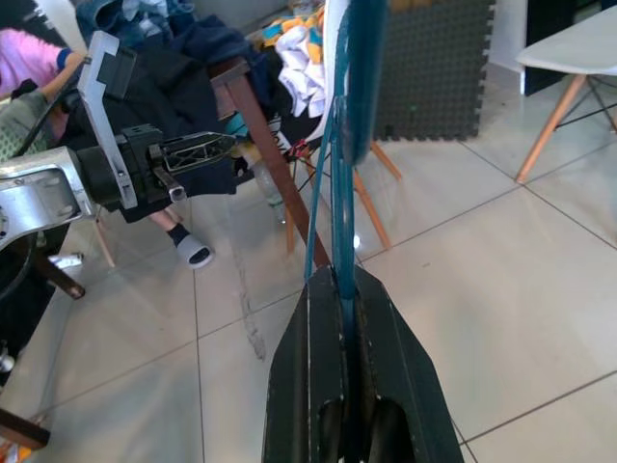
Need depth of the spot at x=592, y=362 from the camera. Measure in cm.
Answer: Approximately 80.2cm
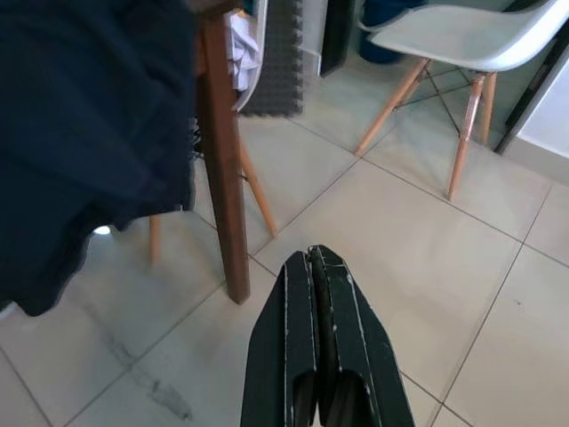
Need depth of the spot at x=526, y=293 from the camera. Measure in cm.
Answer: Approximately 95.6cm
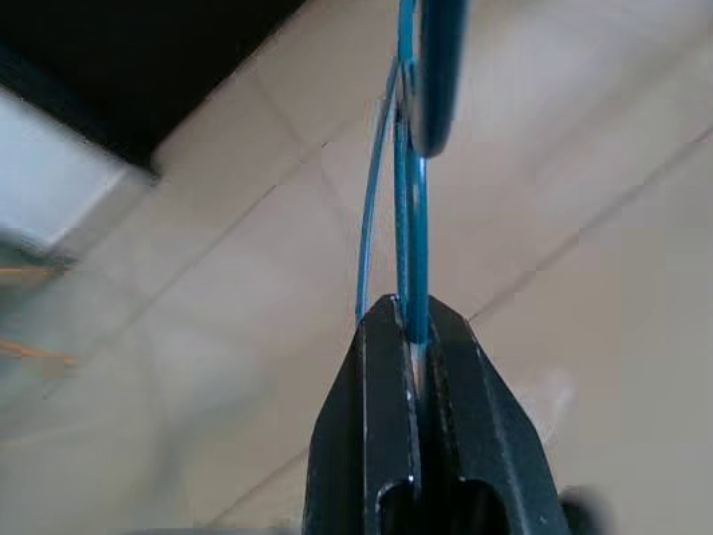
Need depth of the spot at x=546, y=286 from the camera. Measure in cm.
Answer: Approximately 82.1cm
